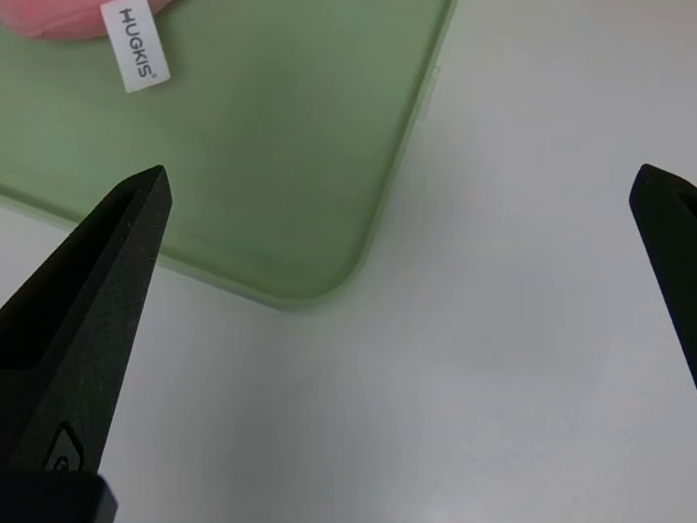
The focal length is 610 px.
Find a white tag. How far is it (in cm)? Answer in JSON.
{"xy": [128, 17], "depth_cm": 26.3}
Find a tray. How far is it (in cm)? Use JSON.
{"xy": [301, 28], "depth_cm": 31.4}
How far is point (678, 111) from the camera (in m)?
0.302
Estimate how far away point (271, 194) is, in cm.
29.7
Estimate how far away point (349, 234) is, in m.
0.293
